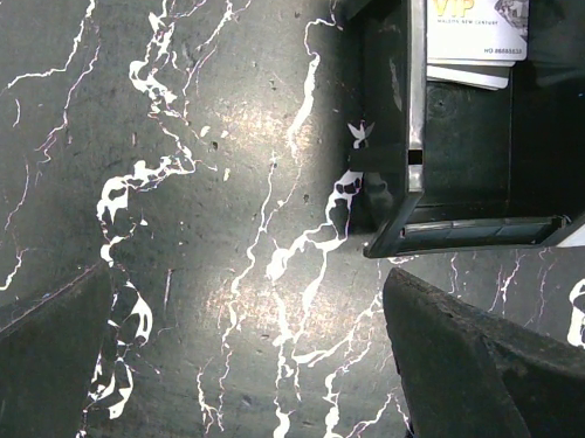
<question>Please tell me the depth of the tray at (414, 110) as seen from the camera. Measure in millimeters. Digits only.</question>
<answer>209</answer>
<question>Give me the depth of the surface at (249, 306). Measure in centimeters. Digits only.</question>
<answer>28.4</answer>
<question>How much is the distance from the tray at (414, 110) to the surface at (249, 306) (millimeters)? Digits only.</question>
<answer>151</answer>
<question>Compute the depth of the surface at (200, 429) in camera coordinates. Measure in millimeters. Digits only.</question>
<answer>286</answer>
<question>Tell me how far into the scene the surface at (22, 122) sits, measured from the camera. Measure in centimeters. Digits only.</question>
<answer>24.5</answer>
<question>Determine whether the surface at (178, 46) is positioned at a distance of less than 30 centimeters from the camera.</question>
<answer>Yes.</answer>
